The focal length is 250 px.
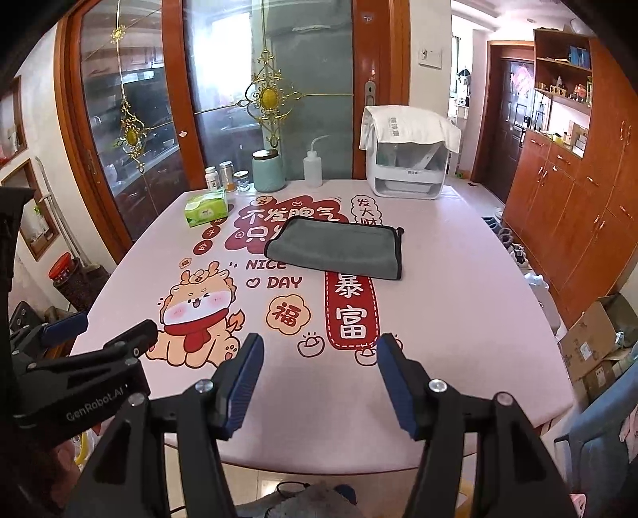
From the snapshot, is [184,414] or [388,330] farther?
[388,330]

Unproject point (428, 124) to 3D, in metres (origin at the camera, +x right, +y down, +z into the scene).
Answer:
(0.322, -0.444, 0.569)

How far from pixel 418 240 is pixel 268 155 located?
0.550 meters

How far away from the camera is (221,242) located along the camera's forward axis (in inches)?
24.15

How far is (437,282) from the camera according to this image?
0.484m

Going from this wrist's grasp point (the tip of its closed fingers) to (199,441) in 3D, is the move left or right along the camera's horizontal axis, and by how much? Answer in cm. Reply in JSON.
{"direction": "left", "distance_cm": 3.7}

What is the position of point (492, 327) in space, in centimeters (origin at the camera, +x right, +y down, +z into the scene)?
(34.4, 10.6, 38.9)

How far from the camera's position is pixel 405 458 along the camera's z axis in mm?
251

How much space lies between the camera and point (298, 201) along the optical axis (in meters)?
0.756

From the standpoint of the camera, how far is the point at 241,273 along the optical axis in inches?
20.62

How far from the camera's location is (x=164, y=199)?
100.5cm

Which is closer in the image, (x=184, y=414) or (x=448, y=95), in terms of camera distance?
(x=184, y=414)

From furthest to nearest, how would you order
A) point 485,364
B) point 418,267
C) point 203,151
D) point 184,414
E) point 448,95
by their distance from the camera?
point 203,151, point 448,95, point 418,267, point 485,364, point 184,414

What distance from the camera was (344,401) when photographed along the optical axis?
323 millimetres

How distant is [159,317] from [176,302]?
0.051m

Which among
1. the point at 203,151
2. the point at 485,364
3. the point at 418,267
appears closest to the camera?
the point at 485,364

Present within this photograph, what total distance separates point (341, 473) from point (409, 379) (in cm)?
28.1

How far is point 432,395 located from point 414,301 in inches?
15.89

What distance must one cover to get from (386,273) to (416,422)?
43.4 cm

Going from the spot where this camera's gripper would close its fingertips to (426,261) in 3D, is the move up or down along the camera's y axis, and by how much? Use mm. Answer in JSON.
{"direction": "up", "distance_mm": 66}

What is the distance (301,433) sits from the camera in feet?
0.949

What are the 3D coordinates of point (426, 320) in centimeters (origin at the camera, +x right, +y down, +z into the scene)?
(19.8, 8.5, 41.7)

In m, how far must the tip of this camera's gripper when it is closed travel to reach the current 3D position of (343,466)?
0.256

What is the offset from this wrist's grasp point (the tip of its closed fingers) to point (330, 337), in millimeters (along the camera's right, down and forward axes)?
(17, 71, 275)

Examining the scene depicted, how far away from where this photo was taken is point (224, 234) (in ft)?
2.109

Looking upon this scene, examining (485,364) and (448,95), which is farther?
(448,95)

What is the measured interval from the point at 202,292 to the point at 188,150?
2.218ft
